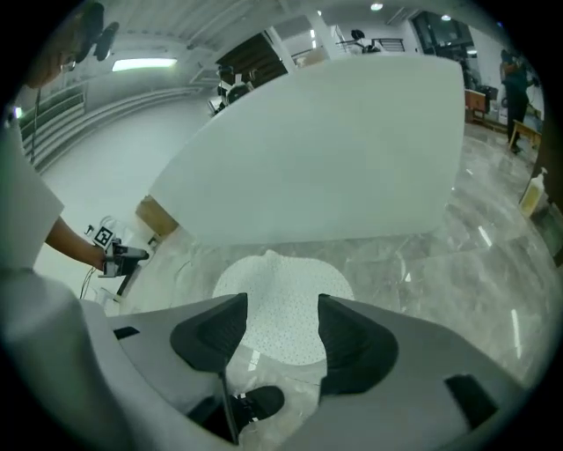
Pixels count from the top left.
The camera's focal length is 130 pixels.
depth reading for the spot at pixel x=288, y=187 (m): 0.49
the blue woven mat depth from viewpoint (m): Not in the image
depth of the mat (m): 0.58
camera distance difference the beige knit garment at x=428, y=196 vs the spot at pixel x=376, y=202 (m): Not in the image
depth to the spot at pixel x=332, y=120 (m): 0.30
